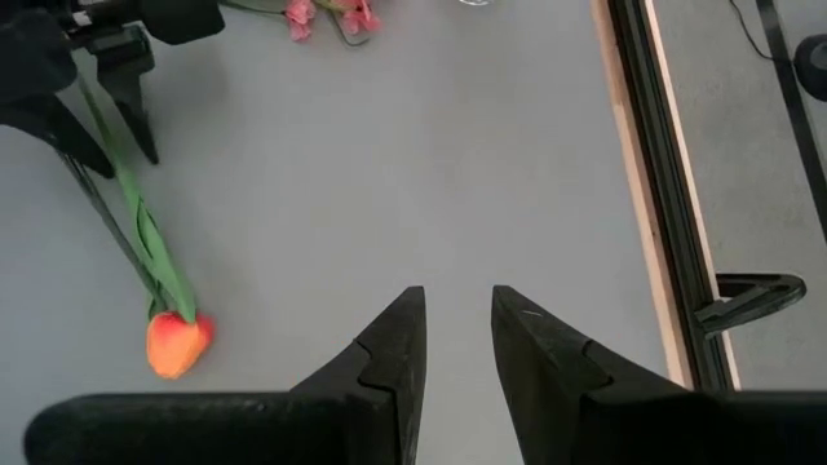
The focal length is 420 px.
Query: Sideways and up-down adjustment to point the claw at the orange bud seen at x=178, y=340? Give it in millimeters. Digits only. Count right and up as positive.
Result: (-159, -96)
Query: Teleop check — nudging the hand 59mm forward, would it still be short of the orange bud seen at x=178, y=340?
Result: yes
